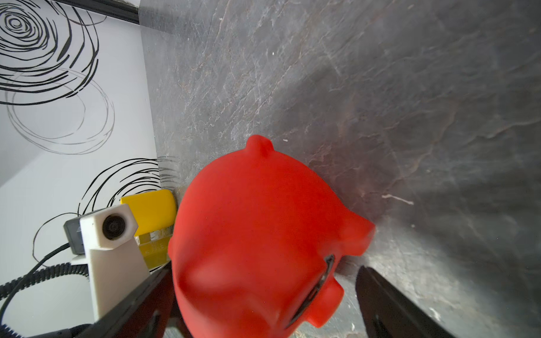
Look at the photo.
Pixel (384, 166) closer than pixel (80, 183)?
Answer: Yes.
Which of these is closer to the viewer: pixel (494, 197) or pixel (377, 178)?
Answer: Pixel (494, 197).
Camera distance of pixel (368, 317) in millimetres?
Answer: 82 mm.
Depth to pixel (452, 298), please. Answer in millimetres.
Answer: 102 mm.
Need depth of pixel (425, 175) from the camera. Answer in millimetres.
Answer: 104 mm.
